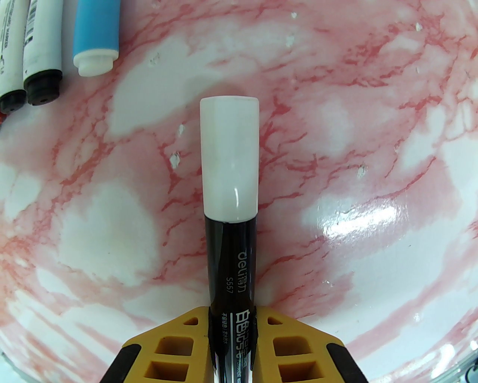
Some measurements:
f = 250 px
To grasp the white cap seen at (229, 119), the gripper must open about 1.4 cm.
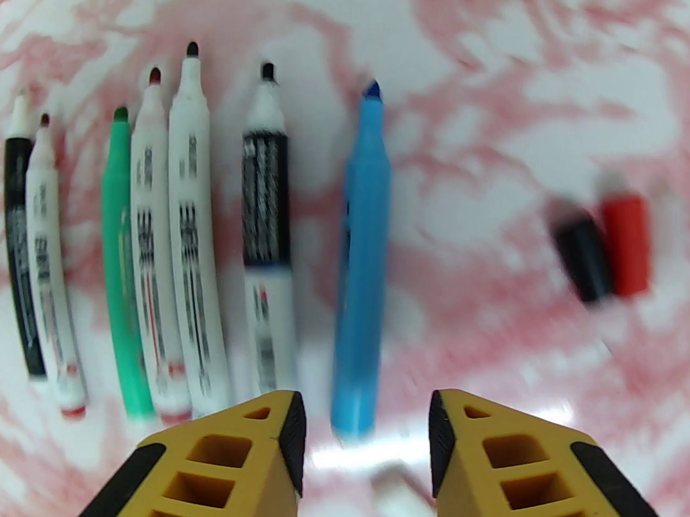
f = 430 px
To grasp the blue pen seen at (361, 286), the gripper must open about 1.4 cm.
